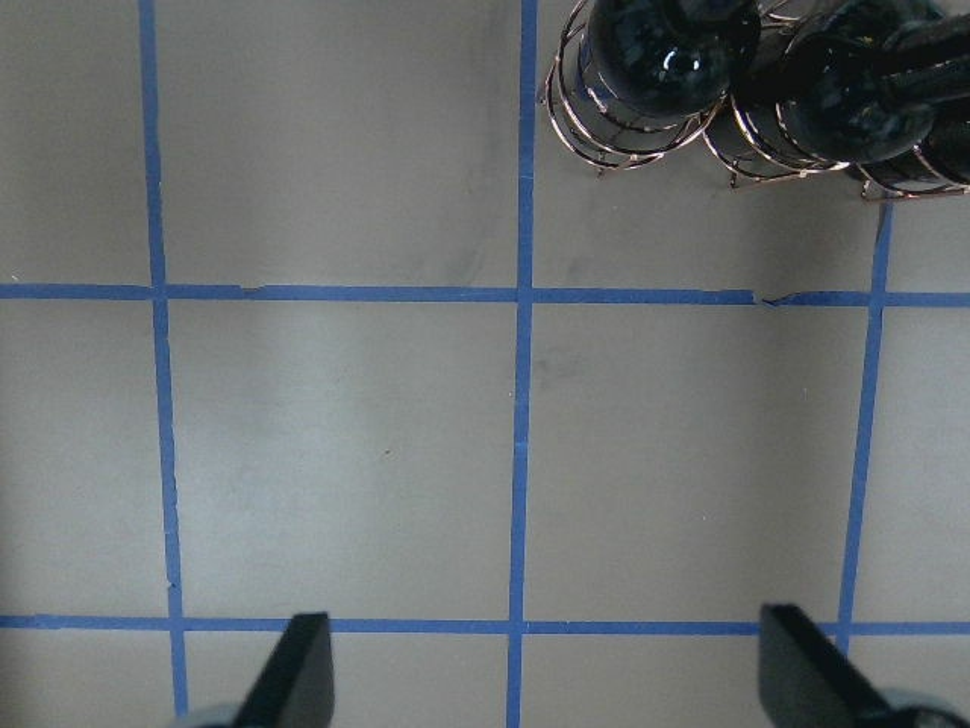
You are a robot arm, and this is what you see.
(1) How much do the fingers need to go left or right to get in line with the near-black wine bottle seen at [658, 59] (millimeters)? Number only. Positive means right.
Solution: +56
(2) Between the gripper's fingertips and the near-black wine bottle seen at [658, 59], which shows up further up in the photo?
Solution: the near-black wine bottle seen at [658, 59]
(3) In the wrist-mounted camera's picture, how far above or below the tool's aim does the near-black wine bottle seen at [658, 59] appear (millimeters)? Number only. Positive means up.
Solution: +169
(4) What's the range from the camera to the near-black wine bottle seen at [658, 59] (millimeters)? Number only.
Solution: 282
